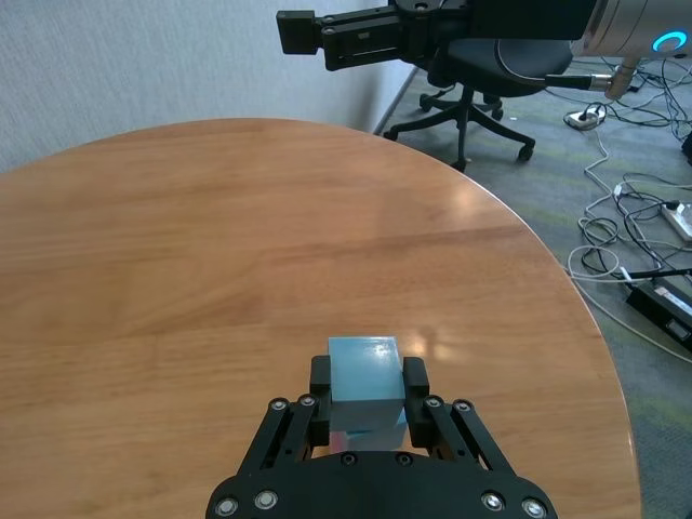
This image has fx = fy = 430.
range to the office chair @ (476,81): 129.4 cm
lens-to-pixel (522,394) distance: 26.8 cm
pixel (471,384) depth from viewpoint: 27.3 cm
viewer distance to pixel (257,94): 90.3 cm
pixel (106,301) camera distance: 32.1 cm
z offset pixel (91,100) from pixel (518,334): 22.9 cm
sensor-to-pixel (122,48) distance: 55.1 cm
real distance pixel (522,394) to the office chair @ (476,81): 124.7 cm
